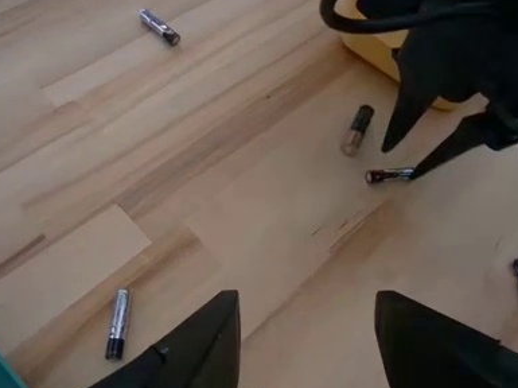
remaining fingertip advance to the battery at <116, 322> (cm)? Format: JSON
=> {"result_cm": 13.8}
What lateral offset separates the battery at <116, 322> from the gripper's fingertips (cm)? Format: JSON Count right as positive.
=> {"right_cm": -10.5}
